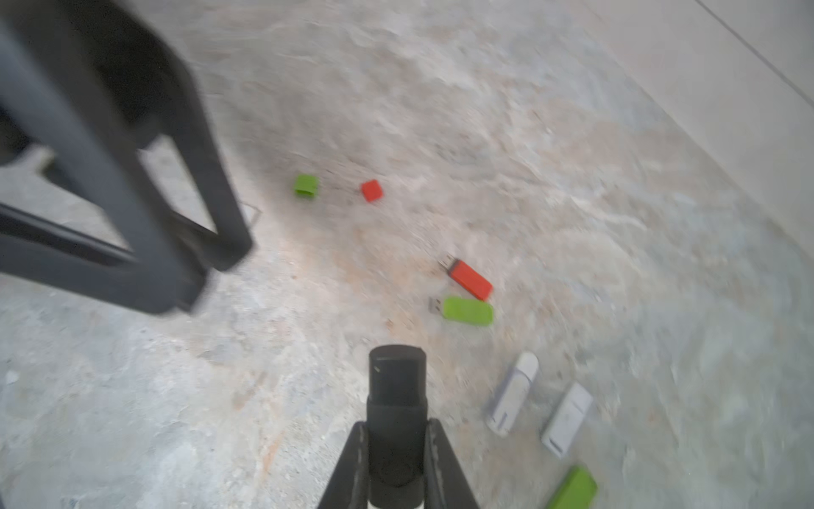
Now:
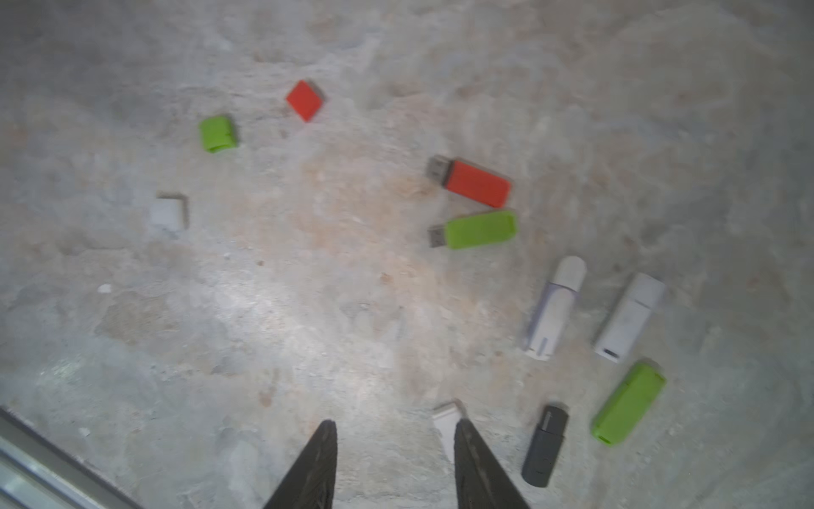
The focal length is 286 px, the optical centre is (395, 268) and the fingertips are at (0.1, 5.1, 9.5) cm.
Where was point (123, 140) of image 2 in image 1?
[235, 162]
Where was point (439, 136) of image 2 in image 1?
[451, 243]
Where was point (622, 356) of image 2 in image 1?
[564, 452]
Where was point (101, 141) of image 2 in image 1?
[219, 157]
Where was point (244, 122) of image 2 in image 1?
[326, 186]
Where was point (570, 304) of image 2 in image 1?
[526, 390]
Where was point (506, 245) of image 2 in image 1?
[484, 330]
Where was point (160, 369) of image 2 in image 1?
[149, 335]
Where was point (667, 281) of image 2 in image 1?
[594, 396]
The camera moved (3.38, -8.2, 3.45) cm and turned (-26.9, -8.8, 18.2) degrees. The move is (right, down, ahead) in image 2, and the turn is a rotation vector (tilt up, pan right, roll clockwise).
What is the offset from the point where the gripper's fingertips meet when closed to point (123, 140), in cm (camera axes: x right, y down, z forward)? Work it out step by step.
Same point in image 1: (235, 162)
Lens distortion: small
With the camera's turn undone = (235, 162) rotated by (26.9, 8.8, -18.2) degrees = (200, 55)
Shift in y = 55 - 140 = -85 px
Pixels from centre = 55 - 268 = -213 px
Depth = (focal length * move down - pixels from centre * move ahead) / shift = (286 * (-8.2) - (-213) * 3.45) / (-85) = (-2345.2 - (-734.85)) / (-85) = -1610.35 / (-85) = 18.9 cm
Right of the camera ≈ -18.0 cm
Down from the camera ≈ -7.9 cm
From the fingertips = (right, down, depth) - fingertips = (-18.0, -7.9, 18.9) - (0.1, 5.1, 9.5) = (-18.1, -13.0, 9.4) cm
If I closed now, would that point be between the fingertips? no
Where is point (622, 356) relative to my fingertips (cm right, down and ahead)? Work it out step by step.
Same point in image 1: (564, 452)
Lens distortion: small
With the camera's turn undone = (564, 452) rotated by (26.9, 8.8, -18.2) degrees = (631, 246)
Shift in y = 246 - 356 = -110 px
Pixels from centre = 246 - 268 = -22 px
Depth = (focal length * move down - pixels from centre * move ahead) / shift = (286 * (-8.2) - (-22) * 3.45) / (-110) = (-2345.2 - (-75.9)) / (-110) = -2269.3 / (-110) = 20.6 cm
Right of the camera ≈ 16.4 cm
Down from the camera ≈ 5.9 cm
From the fingertips = (right, down, depth) - fingertips = (16.4, 5.9, 20.6) - (0.1, 5.1, 9.5) = (16.3, 0.8, 11.1) cm
If I closed now, would that point be between the fingertips? no
